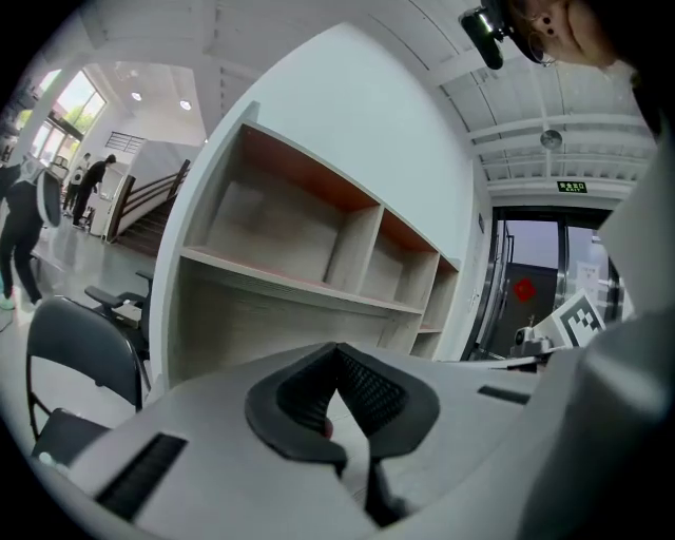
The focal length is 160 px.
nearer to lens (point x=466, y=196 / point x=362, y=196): point x=362, y=196
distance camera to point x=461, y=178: 88.0 cm
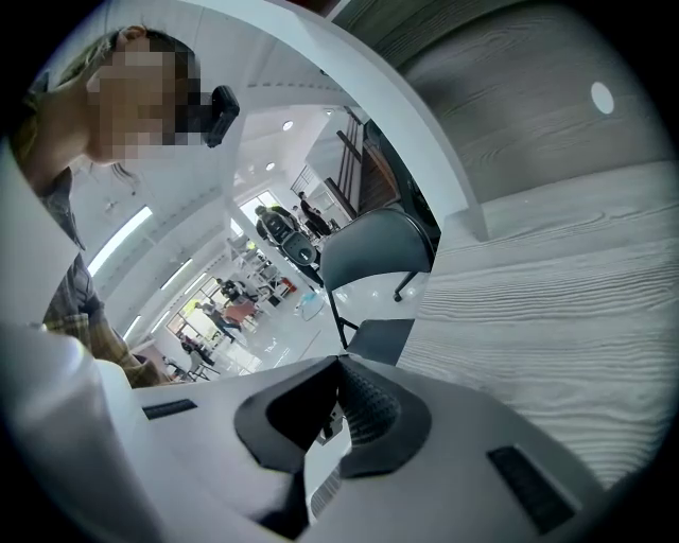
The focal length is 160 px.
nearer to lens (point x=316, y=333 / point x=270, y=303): point x=316, y=333
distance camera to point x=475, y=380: 8.0 cm
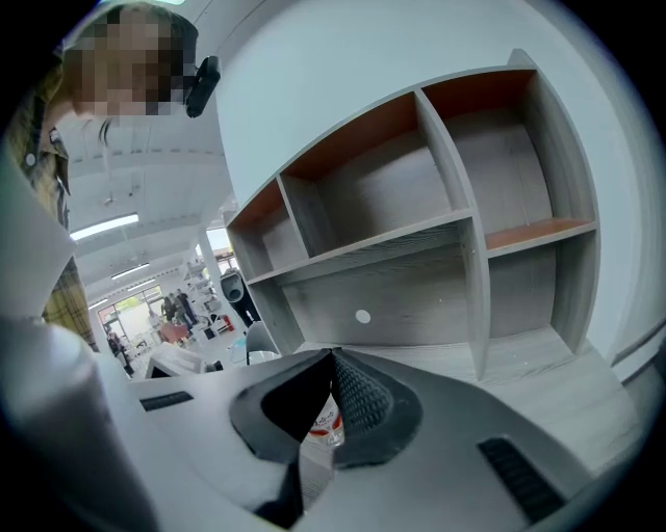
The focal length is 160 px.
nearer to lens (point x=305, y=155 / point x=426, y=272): point x=305, y=155
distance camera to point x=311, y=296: 56.4 cm
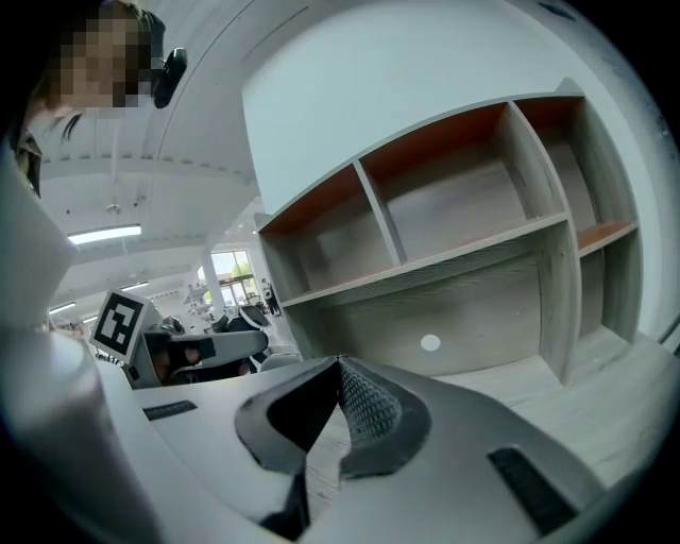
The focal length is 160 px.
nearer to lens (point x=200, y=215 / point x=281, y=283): point x=281, y=283
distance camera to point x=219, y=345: 12.2 cm
